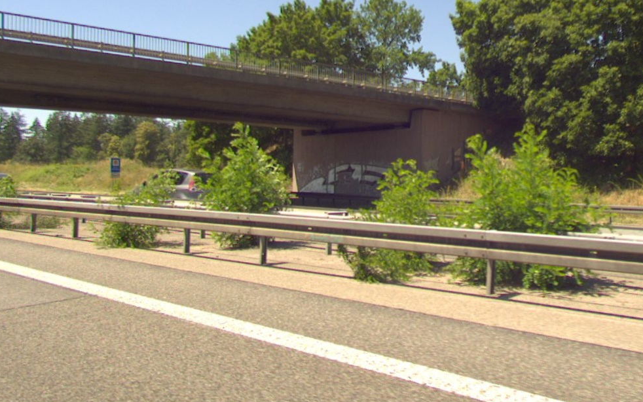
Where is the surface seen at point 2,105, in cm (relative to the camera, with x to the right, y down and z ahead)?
(-1569, -467, 3450)

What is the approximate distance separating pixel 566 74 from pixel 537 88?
2.85 meters

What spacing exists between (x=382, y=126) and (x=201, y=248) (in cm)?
3293

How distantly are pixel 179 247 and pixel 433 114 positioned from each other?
30276mm

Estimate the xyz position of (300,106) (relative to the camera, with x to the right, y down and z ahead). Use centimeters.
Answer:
(-112, -506, 3591)

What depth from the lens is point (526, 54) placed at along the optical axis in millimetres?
33138

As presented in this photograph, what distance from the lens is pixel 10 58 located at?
26.3 metres

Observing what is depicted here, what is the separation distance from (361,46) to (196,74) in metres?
29.1

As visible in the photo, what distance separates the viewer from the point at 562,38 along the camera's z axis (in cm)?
3227

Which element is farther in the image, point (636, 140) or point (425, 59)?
point (425, 59)

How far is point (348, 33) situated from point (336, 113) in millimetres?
20321

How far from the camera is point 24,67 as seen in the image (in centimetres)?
2774

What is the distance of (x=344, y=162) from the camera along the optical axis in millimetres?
45129

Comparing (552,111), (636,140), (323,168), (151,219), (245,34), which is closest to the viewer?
(151,219)

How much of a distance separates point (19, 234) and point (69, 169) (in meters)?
63.5

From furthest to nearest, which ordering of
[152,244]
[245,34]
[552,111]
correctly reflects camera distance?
[245,34] → [552,111] → [152,244]

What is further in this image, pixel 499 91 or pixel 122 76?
pixel 499 91

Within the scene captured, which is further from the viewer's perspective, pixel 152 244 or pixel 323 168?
pixel 323 168

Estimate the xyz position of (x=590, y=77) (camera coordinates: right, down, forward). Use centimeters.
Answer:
(1349, -598, 3110)

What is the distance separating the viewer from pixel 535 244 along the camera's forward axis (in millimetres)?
6606

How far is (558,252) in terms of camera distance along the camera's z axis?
6.34 metres

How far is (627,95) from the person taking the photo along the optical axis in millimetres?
32955

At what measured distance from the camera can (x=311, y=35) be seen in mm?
52308
